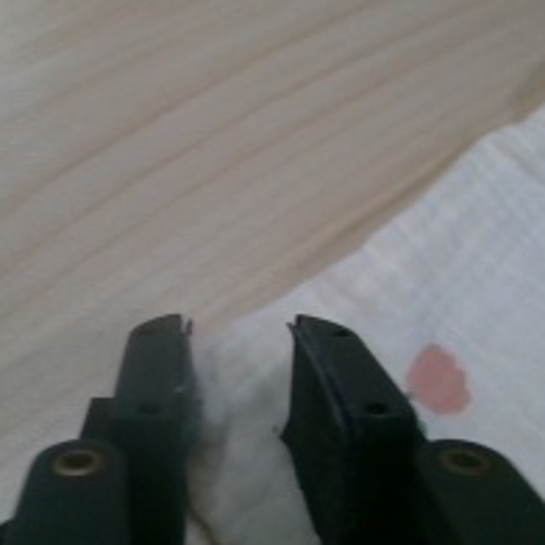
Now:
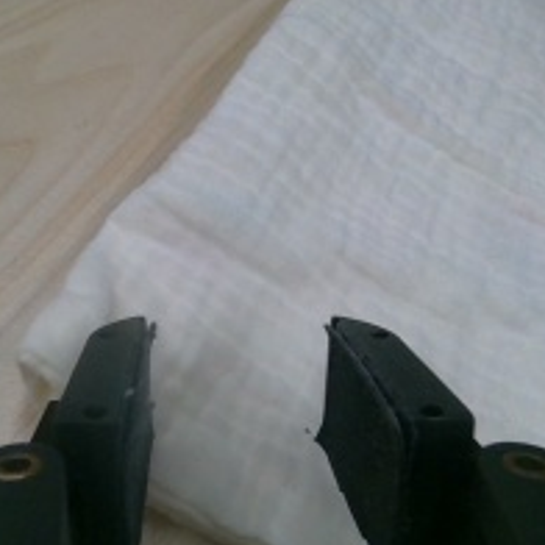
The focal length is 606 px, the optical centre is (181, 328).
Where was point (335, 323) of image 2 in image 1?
on the gripper
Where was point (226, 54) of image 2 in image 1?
out of view
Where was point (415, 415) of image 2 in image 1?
on the gripper
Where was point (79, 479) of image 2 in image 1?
on the gripper
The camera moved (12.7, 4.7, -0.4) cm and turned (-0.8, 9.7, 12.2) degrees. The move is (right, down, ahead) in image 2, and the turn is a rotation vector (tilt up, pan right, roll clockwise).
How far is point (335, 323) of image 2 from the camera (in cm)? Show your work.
In image 1: it moves with the camera, so can't triangulate
Depth ≈ 9.9 cm
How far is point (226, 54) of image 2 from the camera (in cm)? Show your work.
In image 1: out of view, so can't triangulate
Depth ≈ 18.6 cm
